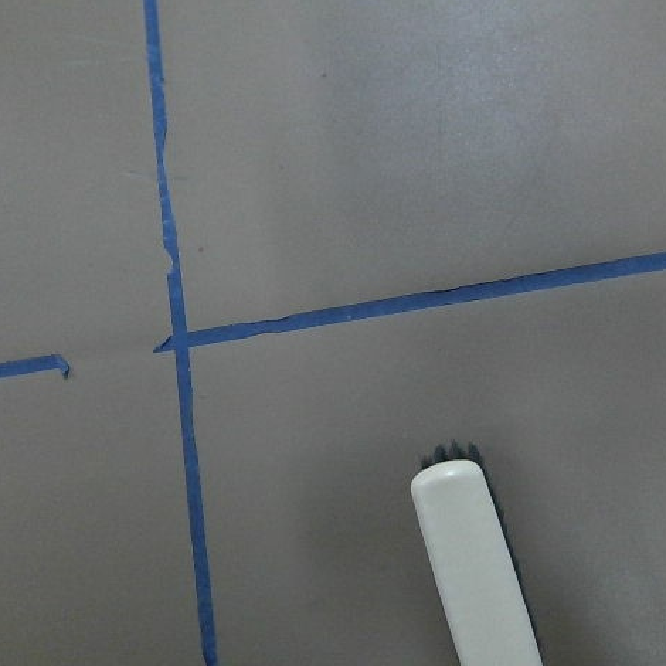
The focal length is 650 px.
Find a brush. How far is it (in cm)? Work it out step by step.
Pixel: (461, 517)
Endpoints: (434, 572), (510, 550)
Size in pixels = √((510 - 434)² + (572 - 550)²) = 79 px
True size ≈ 4.0 cm
Distance from the camera = focal length × true size / size in pixels = 650 × 4.0 / 79 = 32.9 cm
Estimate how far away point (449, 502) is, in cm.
33.0
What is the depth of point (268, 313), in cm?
41.4
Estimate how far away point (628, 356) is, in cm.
37.4
